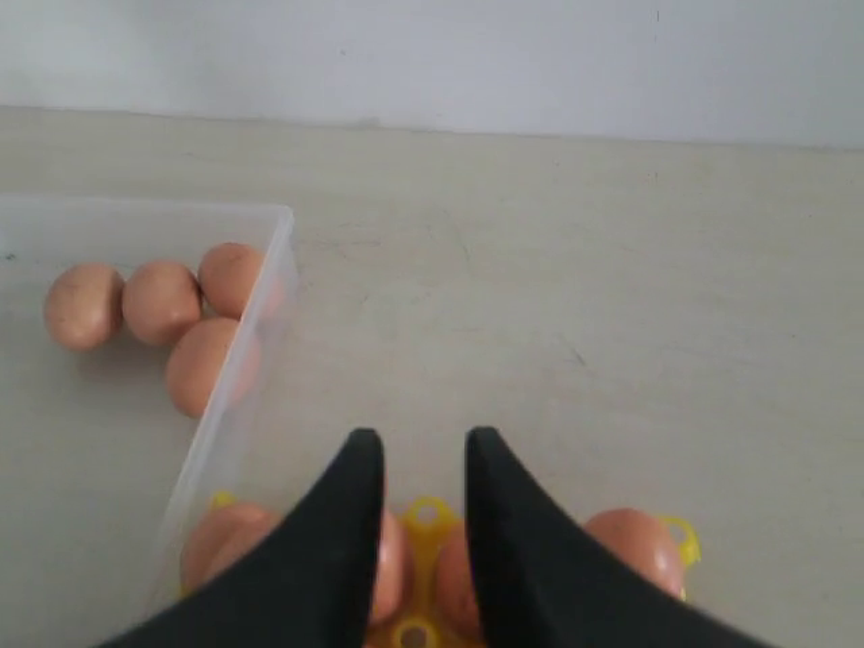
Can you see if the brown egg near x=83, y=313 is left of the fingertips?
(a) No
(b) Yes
b
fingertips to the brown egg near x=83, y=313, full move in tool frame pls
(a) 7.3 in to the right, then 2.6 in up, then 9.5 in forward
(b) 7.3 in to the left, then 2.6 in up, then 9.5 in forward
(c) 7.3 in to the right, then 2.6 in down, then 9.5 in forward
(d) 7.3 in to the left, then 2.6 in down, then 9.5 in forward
d
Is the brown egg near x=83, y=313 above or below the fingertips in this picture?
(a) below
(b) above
b
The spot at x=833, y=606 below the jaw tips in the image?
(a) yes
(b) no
a
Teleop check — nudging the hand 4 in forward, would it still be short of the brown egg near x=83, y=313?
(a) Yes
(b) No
a
